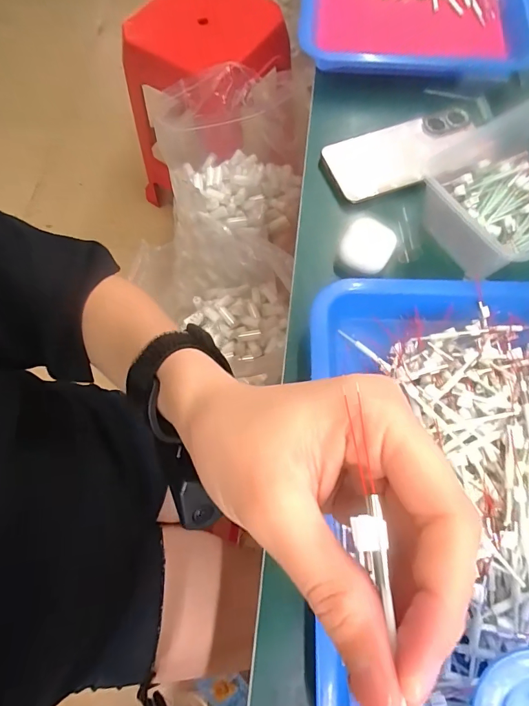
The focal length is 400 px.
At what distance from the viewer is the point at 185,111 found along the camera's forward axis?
87.1 centimetres

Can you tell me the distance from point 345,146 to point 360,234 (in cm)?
12.1

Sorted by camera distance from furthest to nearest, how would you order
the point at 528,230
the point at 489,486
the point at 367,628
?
the point at 528,230, the point at 489,486, the point at 367,628

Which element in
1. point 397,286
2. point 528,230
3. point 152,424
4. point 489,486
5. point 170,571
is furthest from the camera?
point 170,571

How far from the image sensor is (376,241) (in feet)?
1.172

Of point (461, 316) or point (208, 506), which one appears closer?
point (208, 506)

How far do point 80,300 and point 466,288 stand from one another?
0.967 feet

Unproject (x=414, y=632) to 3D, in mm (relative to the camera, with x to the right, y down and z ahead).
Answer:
(36, 67, 95)

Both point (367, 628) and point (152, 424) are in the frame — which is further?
point (152, 424)

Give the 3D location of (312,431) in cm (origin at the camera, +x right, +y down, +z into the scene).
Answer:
(1.5, 2.5, 12.4)

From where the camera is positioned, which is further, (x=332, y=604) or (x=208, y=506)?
(x=208, y=506)

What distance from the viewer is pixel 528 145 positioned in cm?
37.5

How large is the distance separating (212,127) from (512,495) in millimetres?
927

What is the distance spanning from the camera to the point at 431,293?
330 mm

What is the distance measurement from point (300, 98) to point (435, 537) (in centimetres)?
78.6

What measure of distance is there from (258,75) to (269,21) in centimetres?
9.9

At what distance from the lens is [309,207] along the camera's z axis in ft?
2.507

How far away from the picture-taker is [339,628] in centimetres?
10.1

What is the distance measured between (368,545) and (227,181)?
0.841m

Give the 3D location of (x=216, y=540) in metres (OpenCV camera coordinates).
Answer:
(-0.066, 0.257, 0.542)

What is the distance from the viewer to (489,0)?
1.603 ft

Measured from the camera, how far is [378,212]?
40.1 cm

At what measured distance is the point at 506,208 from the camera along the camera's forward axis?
0.366 meters
